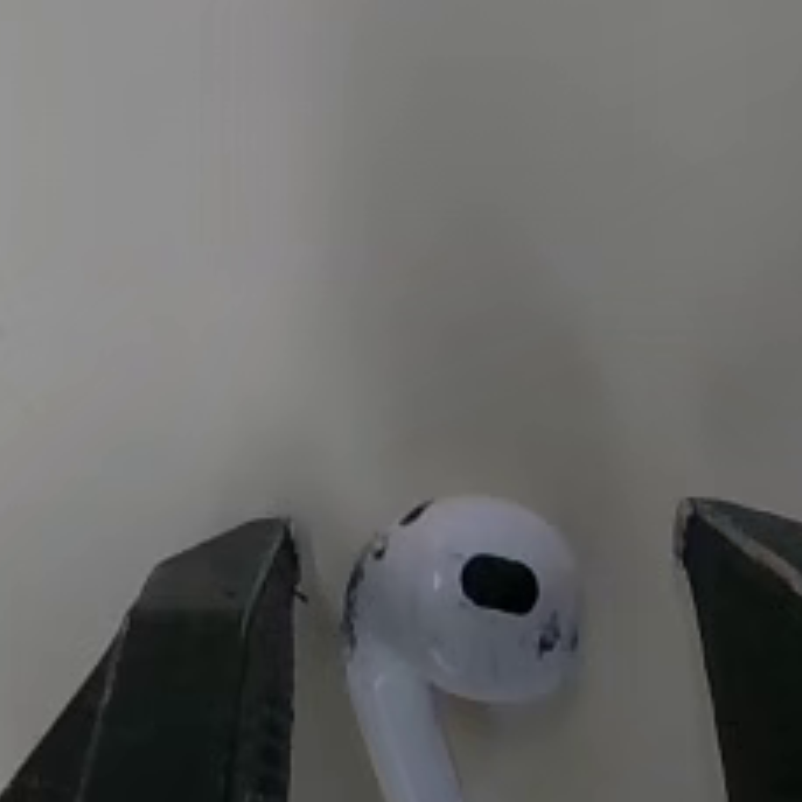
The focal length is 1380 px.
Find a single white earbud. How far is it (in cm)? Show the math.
Position in the image: (467, 604)
Edge pixels: (348, 681), (565, 681)
Span in the image = 565 - 348 = 217 px
True span ≈ 1.6 cm
Distance from the camera = focal length · true span / span in the image = 1380 · 1.6 / 217 = 10.2 cm
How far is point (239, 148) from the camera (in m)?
0.099
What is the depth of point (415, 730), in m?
0.099
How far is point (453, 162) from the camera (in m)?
0.100
